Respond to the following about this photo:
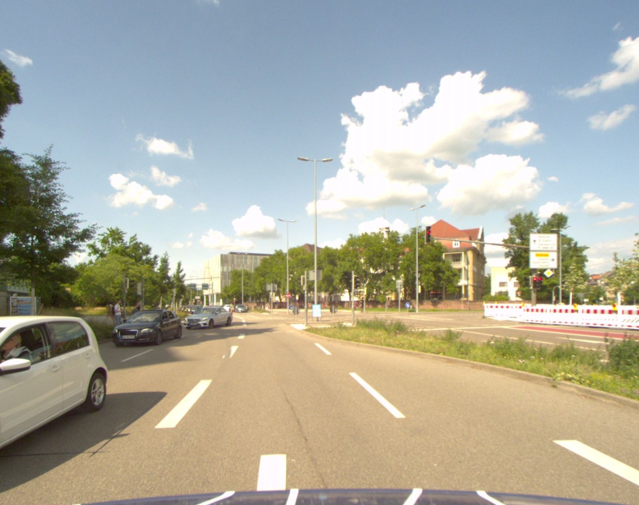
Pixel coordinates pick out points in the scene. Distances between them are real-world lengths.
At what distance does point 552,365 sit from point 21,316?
27457 millimetres

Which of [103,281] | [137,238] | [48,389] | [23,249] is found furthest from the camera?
[137,238]

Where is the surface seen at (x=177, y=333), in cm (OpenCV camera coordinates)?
(-659, 370, 1598)

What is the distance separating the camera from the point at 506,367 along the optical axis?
25.9ft

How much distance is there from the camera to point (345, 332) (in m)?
16.4

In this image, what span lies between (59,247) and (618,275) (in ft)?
128

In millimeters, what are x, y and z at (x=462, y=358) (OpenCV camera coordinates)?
(3751, 2807, 9579)

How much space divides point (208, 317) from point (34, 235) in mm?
12290

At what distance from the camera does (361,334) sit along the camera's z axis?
15.7 metres

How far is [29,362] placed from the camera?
161 inches

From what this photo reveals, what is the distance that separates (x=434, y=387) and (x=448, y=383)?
19.9 inches

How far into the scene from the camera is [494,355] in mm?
8694

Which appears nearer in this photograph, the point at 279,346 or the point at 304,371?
the point at 304,371

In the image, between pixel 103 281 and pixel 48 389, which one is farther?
pixel 103 281

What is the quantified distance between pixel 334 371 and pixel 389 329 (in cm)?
866

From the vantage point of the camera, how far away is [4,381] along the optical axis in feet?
10.5

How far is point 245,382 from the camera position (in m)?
7.37

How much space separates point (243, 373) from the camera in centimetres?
840

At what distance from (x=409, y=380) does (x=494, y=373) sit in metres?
1.75

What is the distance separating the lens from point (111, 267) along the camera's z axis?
4492 cm

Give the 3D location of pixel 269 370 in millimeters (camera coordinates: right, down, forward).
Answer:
(-1274, 2936, 8703)

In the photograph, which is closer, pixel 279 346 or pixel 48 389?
pixel 48 389

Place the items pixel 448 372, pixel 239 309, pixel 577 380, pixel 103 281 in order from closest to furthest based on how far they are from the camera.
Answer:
1. pixel 577 380
2. pixel 448 372
3. pixel 103 281
4. pixel 239 309
